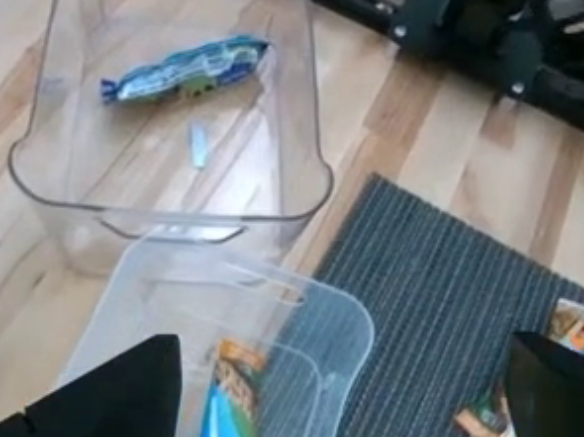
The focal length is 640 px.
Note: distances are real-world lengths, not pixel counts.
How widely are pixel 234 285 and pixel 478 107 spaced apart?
0.27 metres

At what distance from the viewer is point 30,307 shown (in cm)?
39.4

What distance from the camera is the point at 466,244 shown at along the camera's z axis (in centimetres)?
47.6

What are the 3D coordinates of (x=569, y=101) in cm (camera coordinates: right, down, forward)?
(23.2, -9.7, 54.2)

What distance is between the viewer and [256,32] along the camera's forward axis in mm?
540

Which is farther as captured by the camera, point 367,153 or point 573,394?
point 367,153

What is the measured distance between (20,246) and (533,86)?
421 mm

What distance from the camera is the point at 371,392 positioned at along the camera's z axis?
0.41m

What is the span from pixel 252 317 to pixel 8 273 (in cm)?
15.6

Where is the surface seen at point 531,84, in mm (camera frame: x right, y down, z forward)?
(200, -112, 542)

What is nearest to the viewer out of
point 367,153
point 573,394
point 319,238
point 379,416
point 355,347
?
point 573,394

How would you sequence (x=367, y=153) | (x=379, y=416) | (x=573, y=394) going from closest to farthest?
(x=573, y=394)
(x=379, y=416)
(x=367, y=153)

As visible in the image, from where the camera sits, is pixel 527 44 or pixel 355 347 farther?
pixel 527 44

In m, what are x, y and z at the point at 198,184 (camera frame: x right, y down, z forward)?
(-0.066, -0.023, 0.460)

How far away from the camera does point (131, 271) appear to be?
1.239 ft

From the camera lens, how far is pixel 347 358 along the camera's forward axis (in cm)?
36.8

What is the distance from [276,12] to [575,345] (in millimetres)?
354

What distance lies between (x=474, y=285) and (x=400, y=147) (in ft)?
0.41

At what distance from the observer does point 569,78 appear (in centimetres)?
55.3

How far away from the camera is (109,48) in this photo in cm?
50.5

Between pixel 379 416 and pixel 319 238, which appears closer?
pixel 379 416

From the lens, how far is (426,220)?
0.48 m

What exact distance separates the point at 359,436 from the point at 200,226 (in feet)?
0.55
